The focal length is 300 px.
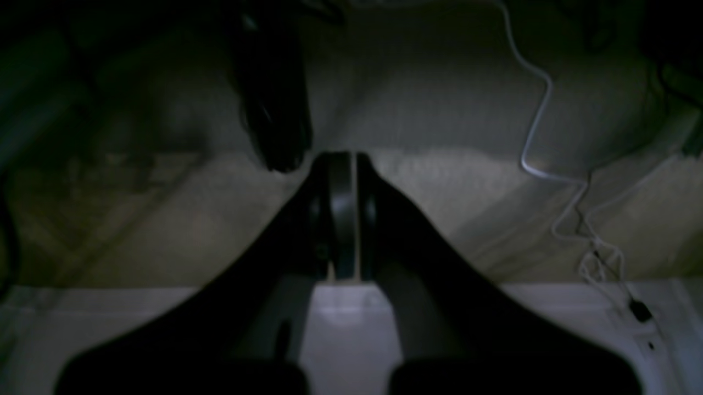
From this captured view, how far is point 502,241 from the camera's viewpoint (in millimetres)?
828

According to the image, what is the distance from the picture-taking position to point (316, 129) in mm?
590

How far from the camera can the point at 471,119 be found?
582mm

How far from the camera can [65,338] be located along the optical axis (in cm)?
91.2

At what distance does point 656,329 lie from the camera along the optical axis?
0.892m

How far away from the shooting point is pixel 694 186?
27.99 inches

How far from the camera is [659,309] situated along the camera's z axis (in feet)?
3.047

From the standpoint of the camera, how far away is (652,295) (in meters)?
0.954
